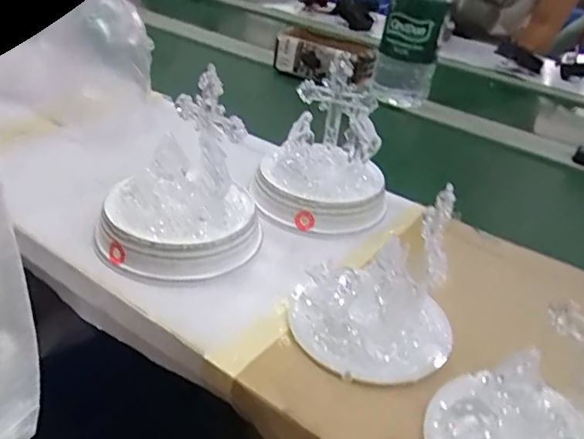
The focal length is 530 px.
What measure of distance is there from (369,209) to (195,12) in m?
1.54

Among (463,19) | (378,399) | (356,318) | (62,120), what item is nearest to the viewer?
(378,399)

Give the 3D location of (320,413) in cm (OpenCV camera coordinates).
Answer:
(1.9, 13.1, 36.3)

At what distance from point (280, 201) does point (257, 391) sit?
231 mm

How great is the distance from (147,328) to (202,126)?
0.19 meters

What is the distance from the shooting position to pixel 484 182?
0.96m

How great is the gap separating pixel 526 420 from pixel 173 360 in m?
0.26

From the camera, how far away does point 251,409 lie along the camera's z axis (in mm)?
376

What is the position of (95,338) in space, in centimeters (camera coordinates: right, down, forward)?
(-21.0, 12.7, 57.0)

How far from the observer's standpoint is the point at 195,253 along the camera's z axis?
457mm

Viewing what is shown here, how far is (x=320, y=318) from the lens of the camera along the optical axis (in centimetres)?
42.8

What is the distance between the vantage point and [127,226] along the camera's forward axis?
0.46m

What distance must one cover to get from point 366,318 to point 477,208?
2.268 feet

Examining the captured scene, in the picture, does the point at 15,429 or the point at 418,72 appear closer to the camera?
the point at 15,429

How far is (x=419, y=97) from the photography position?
969 millimetres

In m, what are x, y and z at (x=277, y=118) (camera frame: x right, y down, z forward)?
(-0.028, -0.199, 1.054)

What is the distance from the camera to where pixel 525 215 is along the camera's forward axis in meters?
0.92

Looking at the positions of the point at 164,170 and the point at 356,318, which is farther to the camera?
the point at 164,170

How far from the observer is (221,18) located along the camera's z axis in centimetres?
185.3

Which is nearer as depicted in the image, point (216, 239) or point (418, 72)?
point (216, 239)

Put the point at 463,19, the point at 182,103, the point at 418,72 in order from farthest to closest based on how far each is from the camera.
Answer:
1. the point at 463,19
2. the point at 418,72
3. the point at 182,103

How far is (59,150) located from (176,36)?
1.766 feet

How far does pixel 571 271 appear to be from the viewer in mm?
506
